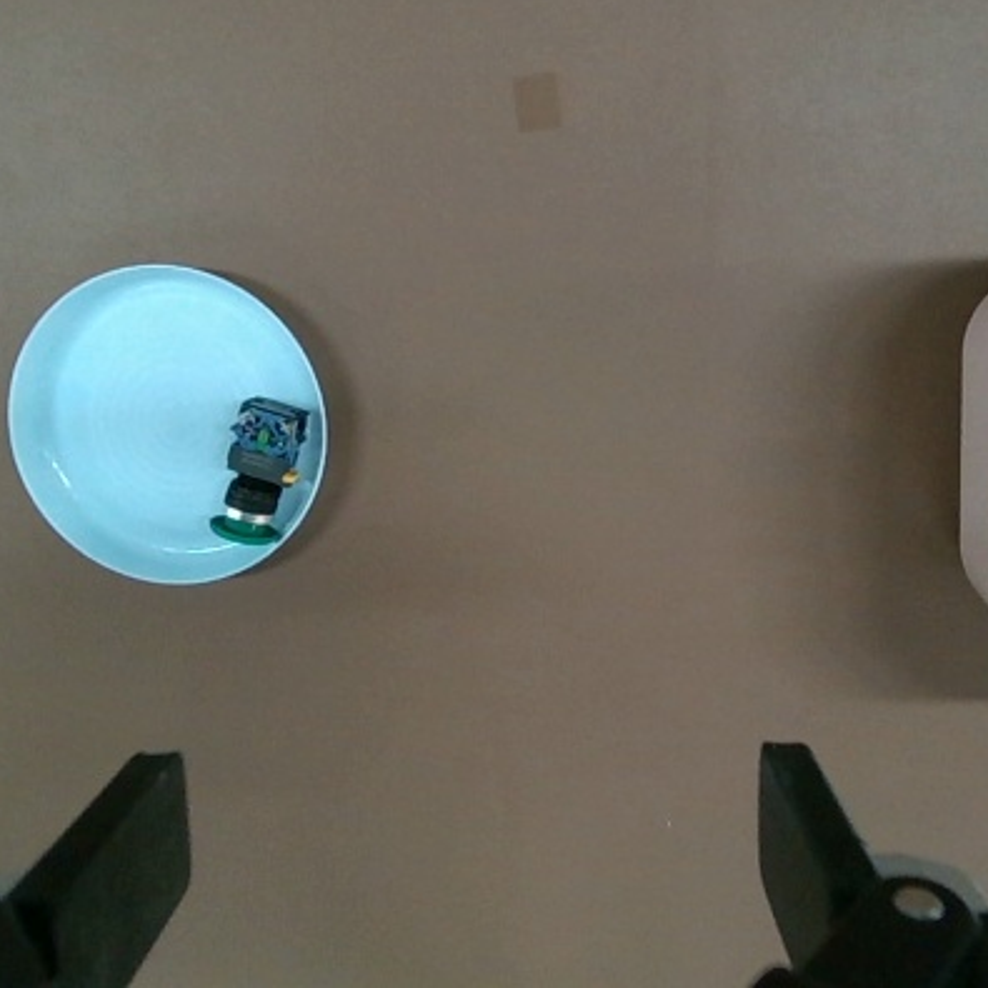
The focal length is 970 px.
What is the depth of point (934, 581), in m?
0.559
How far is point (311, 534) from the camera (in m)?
0.576
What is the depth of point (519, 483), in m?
0.564
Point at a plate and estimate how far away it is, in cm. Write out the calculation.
Position in the image: (141, 363)
Endpoints: (166, 266), (166, 584)
Span in the image = 584 - 266 = 318 px
Actual span ≈ 18.5 cm
Depth = focal length * actual span / span in the image = 970 * 18.5 / 318 = 56.4 cm
